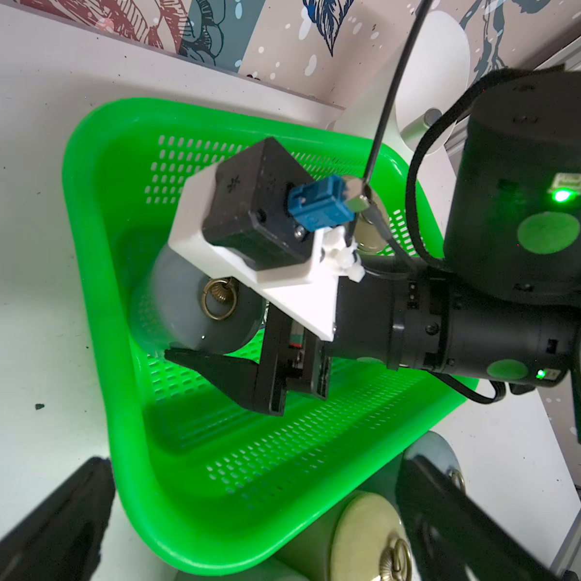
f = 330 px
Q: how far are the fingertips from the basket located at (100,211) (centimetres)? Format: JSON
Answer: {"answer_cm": 15.0}
